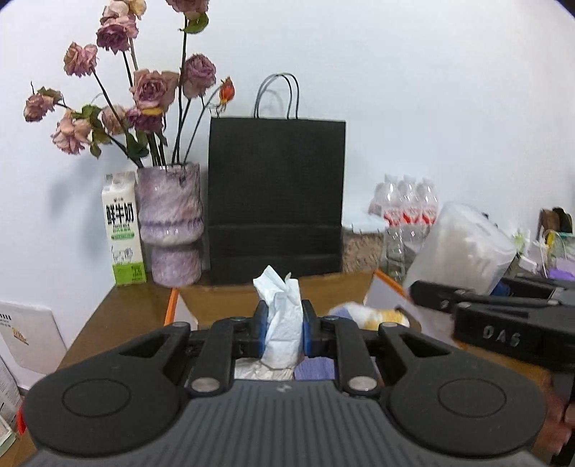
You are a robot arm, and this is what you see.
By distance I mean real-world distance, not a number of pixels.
Judging from the image, how far is the spot at (134, 286) from the spot at (285, 25)? Answer in a sentence. I get 67 cm.
How much is the distance from the spot at (91, 272) to the spot at (364, 159)? Tell me briefly. Straight line: 76 cm.
How far is the spot at (134, 286) from me, looking through this camera? Tell me briefly. Somewhere near 50 cm.
Give me the depth of the spot at (487, 129). Answer in a sentence. Its depth is about 63 cm.
does the camera sit more than 22 cm from the spot at (285, 25)
Write 1 for yes and 0 for no. 1
